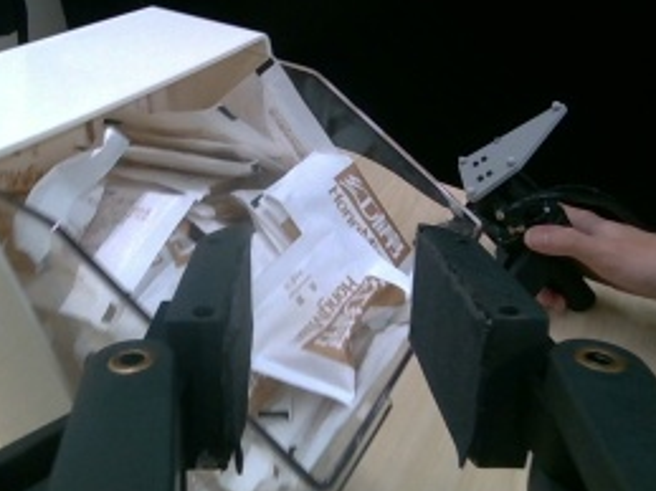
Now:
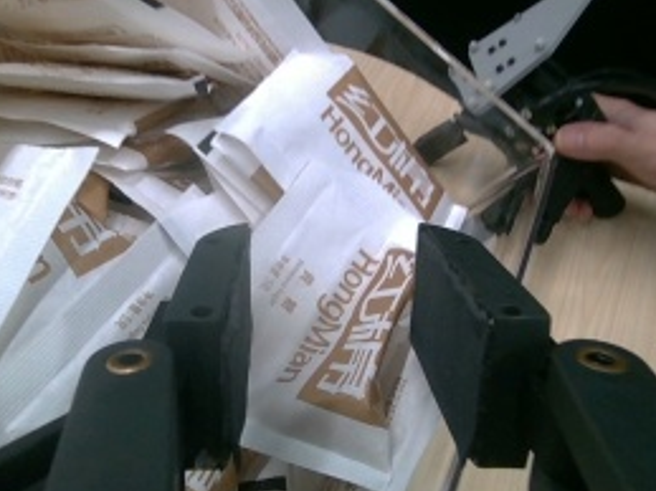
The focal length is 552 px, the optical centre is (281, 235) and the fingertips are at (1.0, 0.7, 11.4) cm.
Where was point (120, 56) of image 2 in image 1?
[204, 147]
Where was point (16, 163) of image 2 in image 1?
[147, 200]
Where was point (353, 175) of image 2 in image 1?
[347, 229]
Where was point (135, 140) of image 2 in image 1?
[209, 199]
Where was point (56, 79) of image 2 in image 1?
[166, 157]
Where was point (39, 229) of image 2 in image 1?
[158, 238]
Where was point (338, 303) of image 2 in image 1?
[330, 305]
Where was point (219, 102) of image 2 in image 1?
[262, 182]
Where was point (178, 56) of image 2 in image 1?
[240, 149]
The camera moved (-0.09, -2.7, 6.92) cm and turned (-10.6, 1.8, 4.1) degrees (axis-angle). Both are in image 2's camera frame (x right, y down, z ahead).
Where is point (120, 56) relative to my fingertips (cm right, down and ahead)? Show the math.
In image 1: (204, 147)
Lens distortion: small
With the camera's turn undone = (204, 147) rotated by (10.6, -1.8, -4.1) degrees = (172, 44)
Parallax in x = 172 - 120 = 52 px
Pixels from centre = 172 - 281 = -109 px
Depth = (focal length * move right - pixels from centre * move ahead) / parallax = (552 * (-0.09) - (-109) * 6.92) / 52 = (-49.68 - (-754.28)) / 52 = 704.6 / 52 = 13.6 cm
Right of the camera = (x - centre x) * depth / focal length = (120 - 281) * 13.6 / 552 = -4.0 cm
Down from the camera = (y - centre y) * depth / focal length = (56 - 235) * 13.6 / 552 = -4.4 cm
From the fingertips = (right, down, depth) - fingertips = (-4.0, -4.4, 13.6) - (1.0, 0.7, 11.4) = (-5.0, -5.1, 2.2) cm
Would the fingertips close on that exact spot? no
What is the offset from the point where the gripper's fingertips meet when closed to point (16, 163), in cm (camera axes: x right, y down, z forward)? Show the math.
In image 1: (147, 200)
Lens distortion: small
With the camera's turn undone = (147, 200) rotated by (10.6, -1.8, -4.1) degrees = (118, 105)
Parallax in x = 118 - 16 = 102 px
Pixels from centre = 118 - 281 = -163 px
Depth = (focal length * move right - pixels from centre * move ahead) / parallax = (552 * (-0.09) - (-163) * 6.92) / 102 = (-49.68 - (-1127.96)) / 102 = 1078.28 / 102 = 10.6 cm
Right of the camera = (x - centre x) * depth / focal length = (16 - 281) * 10.6 / 552 = -5.1 cm
Down from the camera = (y - centre y) * depth / focal length = (163 - 235) * 10.6 / 552 = -1.4 cm
From the fingertips = (right, down, depth) - fingertips = (-5.1, -1.4, 10.6) - (1.0, 0.7, 11.4) = (-6.1, -2.1, -0.8) cm
Would the fingertips close on that exact spot? no
